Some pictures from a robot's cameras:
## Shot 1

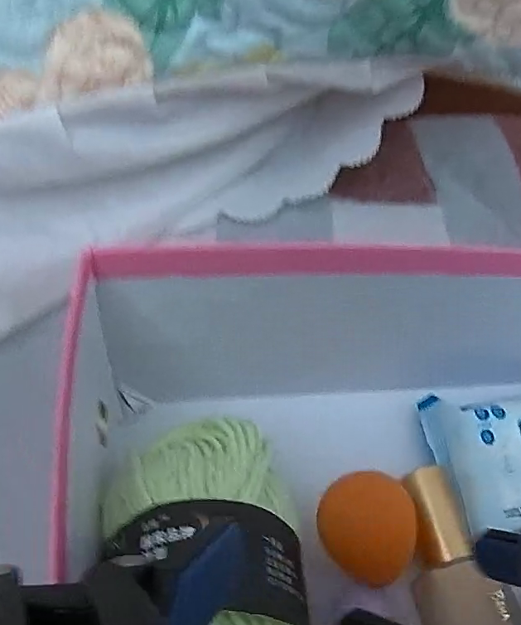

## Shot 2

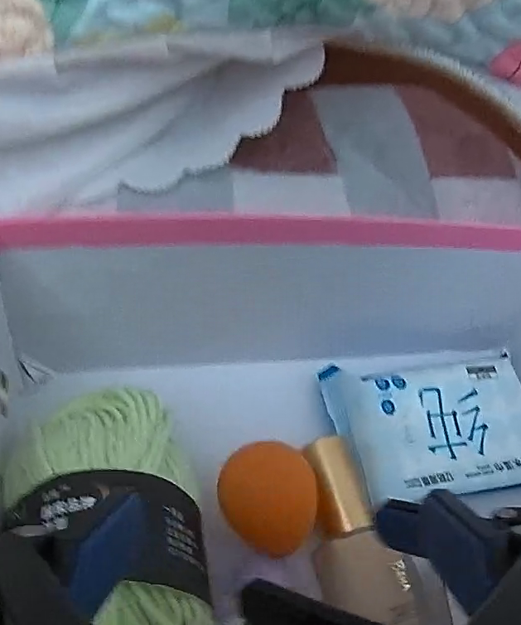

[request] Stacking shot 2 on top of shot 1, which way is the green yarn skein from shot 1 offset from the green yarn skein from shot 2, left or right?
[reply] Right
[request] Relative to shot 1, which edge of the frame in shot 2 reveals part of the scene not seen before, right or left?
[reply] Right
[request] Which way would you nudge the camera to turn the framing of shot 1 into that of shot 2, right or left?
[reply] Right
